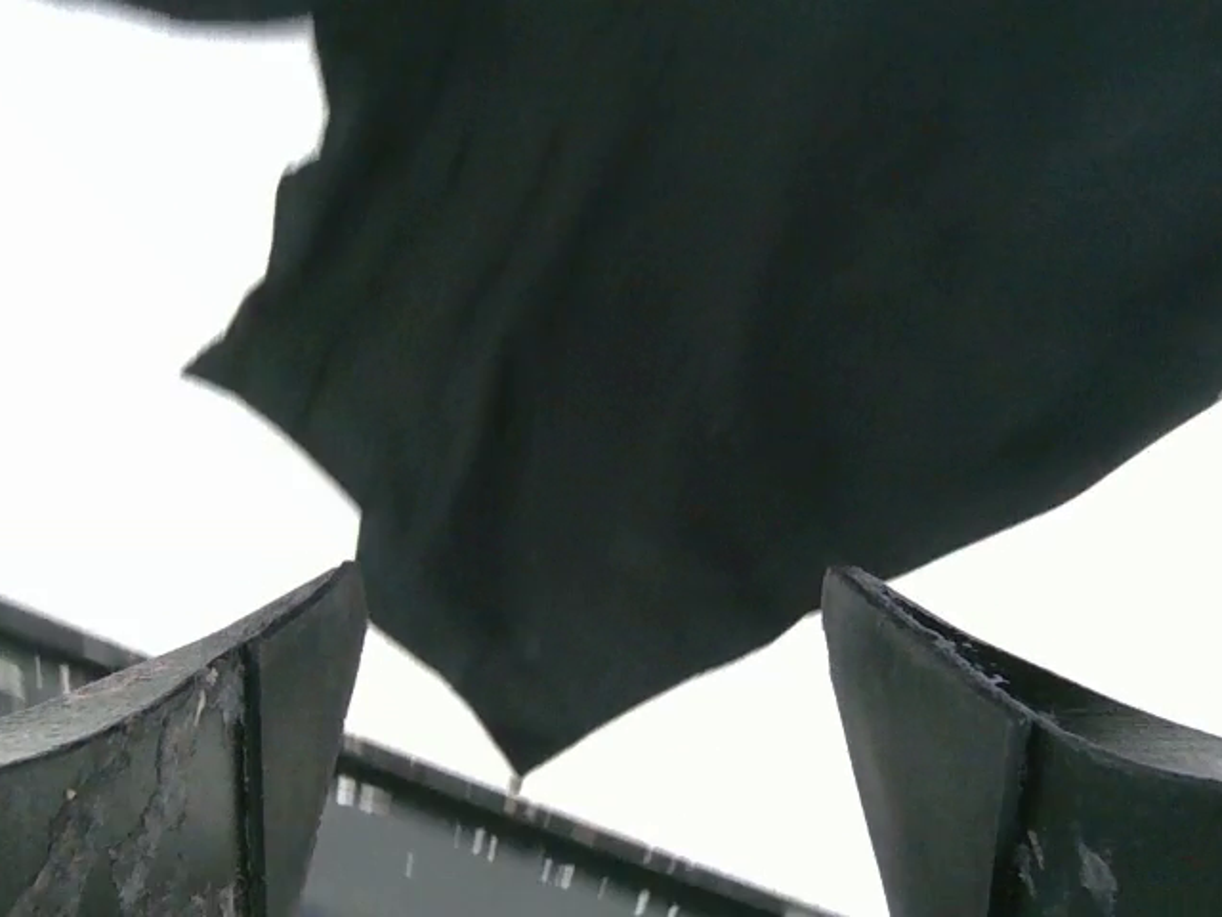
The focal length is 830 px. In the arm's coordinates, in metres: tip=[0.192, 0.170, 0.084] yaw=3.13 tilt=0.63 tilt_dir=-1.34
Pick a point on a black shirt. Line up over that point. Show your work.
Black shirt: at (722, 365)
Spot straight below the gripper: (640, 476)
Error right in the picture ≈ 0.021 m
Error up in the picture ≈ 0.030 m
Picture right, in the arm's axes = (cos(yaw), sin(yaw)) = (cos(3.13), sin(3.13)) = (-1.000, 0.012)
Picture up, in the arm's axes = (-sin(yaw), cos(yaw)) = (-0.012, -1.000)
Move = error right × picture right + error up × picture up = 0.021 × (-1.000, 0.012) + 0.030 × (-0.012, -1.000) = (-0.021, -0.030) m
New position = tip + move = (0.192, 0.170) + (-0.021, -0.030) = (0.171, 0.140) m
Length of the move = √((-0.021)² + (-0.030)²) = 0.037 m
Already lined up (within 0.02 m)? 0.037 ≥ 0.02, so no
